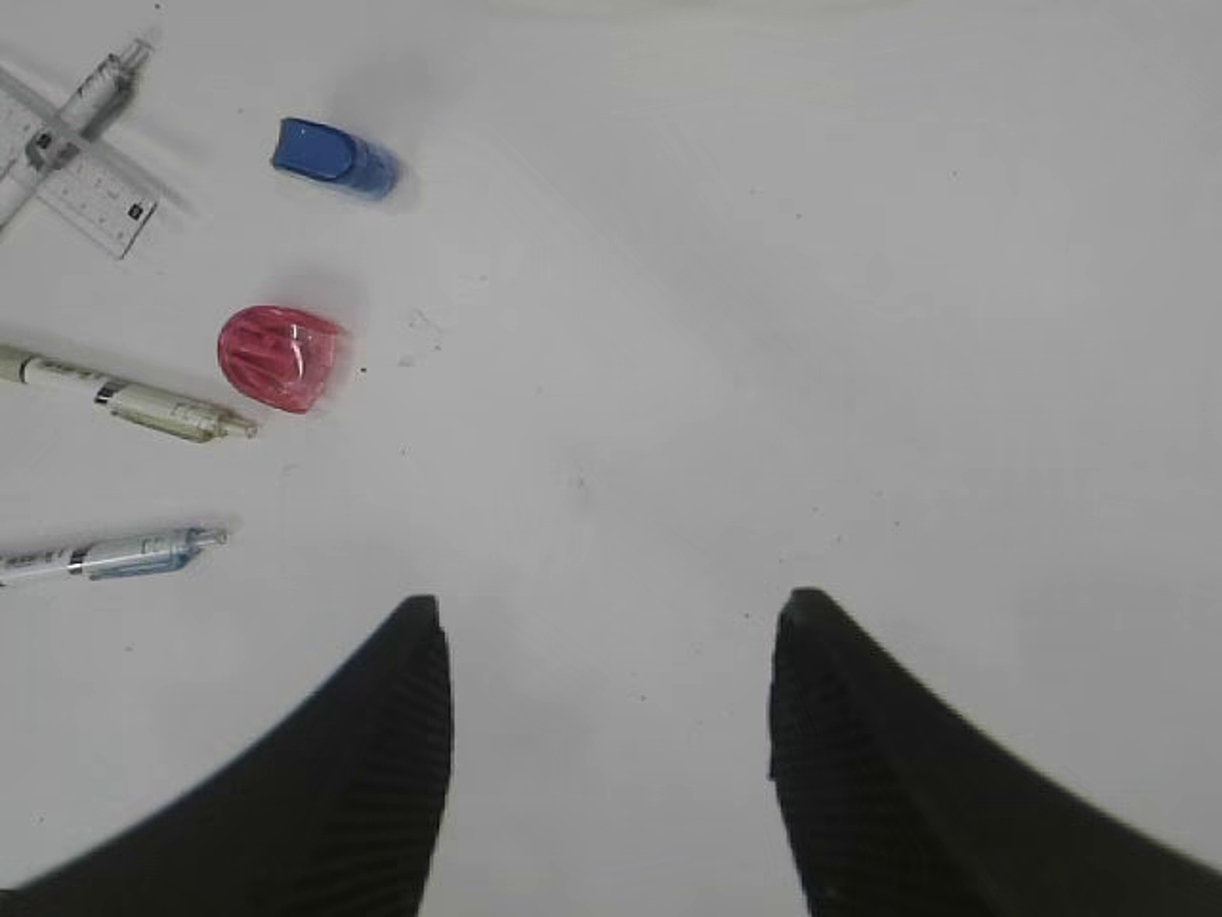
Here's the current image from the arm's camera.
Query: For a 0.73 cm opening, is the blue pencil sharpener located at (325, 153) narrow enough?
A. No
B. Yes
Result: A
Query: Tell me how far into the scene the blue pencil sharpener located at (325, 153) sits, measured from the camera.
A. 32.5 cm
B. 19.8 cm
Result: A
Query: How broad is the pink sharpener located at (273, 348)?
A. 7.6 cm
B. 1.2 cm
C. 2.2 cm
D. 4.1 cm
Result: D
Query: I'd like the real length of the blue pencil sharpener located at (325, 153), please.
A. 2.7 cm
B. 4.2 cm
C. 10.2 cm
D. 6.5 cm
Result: B
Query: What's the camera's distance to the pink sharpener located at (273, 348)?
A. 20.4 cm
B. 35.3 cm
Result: B
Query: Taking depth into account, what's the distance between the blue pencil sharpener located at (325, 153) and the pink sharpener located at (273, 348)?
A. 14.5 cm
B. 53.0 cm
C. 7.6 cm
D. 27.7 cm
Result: C
